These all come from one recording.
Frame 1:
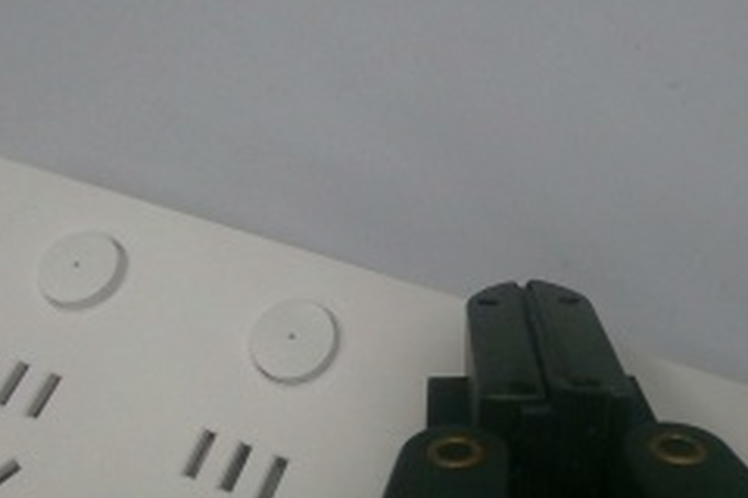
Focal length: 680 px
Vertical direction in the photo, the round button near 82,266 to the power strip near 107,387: down.
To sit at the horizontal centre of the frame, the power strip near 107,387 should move right.
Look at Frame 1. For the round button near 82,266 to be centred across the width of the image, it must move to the right.
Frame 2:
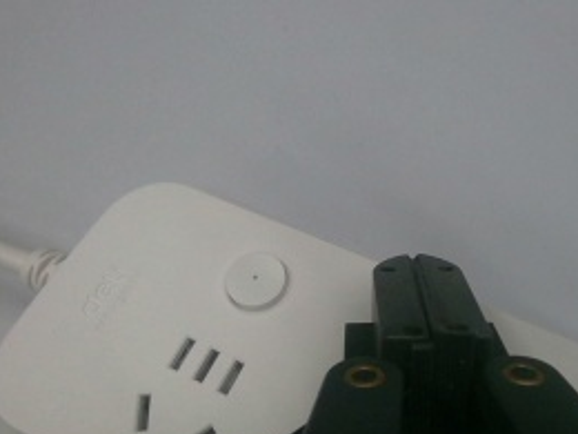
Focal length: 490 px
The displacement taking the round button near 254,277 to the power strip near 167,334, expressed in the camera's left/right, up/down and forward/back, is 19 millimetres left, 13 millimetres down and 5 millimetres back.
